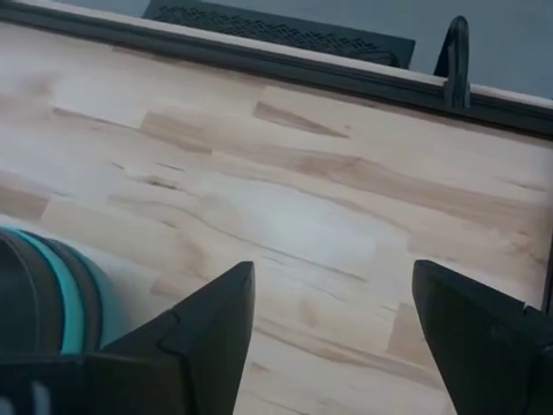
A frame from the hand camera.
Along the viewing direction, how far away is point column 52, row 148? I need it in millimeters.
Answer: Around 425 mm.
What's the z-distance of point column 372, row 225 from the camera? I need it in millimeters.
Answer: Around 334 mm.
Compute the depth of point column 318, row 256 in camera coordinates. I need it in millimeters.
Answer: Around 333 mm.
I need the actual distance from point column 489, row 392 to point column 52, row 148, not the on-screen one. I need it in millimeters.
Answer: Around 469 mm.
Estimate the distance between the camera and point column 489, row 392. I need it in millimeters.
Answer: Around 68 mm.
